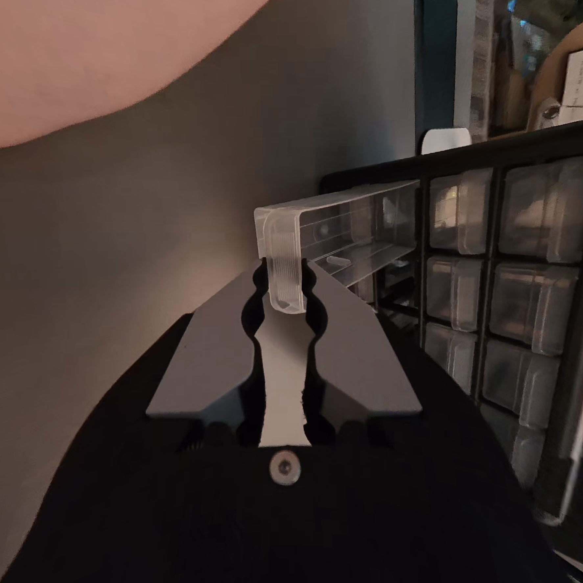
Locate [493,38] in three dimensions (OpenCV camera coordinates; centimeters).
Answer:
(151.5, -190.6, 194.1)

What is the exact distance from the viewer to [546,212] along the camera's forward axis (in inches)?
6.05

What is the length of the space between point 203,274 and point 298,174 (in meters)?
0.14

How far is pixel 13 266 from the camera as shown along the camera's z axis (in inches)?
5.98

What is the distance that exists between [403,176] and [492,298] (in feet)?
0.36

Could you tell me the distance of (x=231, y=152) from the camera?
216mm

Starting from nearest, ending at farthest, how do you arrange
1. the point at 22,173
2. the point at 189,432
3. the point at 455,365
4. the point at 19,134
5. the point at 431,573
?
the point at 431,573 → the point at 189,432 → the point at 19,134 → the point at 22,173 → the point at 455,365

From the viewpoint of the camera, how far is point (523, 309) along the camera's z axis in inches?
6.97

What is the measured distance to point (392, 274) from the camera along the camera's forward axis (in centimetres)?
26.2

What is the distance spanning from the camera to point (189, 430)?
61 millimetres

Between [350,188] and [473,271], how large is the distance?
0.402ft

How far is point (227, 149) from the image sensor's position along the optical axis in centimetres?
21.3

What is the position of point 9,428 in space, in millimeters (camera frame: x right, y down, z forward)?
(-175, 85, 166)

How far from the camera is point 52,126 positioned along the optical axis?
11.9 cm

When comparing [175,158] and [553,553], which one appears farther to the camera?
[175,158]

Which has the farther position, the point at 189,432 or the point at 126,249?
the point at 126,249

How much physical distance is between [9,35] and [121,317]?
152mm

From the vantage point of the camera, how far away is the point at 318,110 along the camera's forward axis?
0.26 metres

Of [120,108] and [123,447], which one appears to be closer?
[123,447]

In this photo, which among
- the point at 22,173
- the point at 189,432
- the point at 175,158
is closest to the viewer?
the point at 189,432

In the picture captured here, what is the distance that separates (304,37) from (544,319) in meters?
0.29

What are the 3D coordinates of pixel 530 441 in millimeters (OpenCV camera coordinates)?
(169, 105, 192)

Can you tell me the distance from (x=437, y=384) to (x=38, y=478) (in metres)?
0.26
